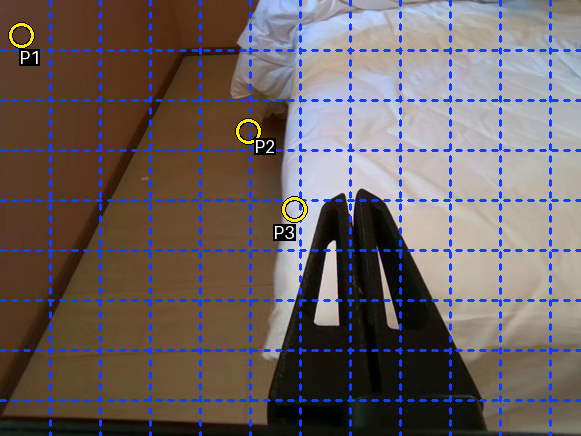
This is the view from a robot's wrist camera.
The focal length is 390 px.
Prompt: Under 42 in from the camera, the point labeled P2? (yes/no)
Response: no

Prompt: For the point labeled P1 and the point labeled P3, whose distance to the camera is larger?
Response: the point labeled P1

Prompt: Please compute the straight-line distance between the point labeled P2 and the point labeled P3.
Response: 50.1 in

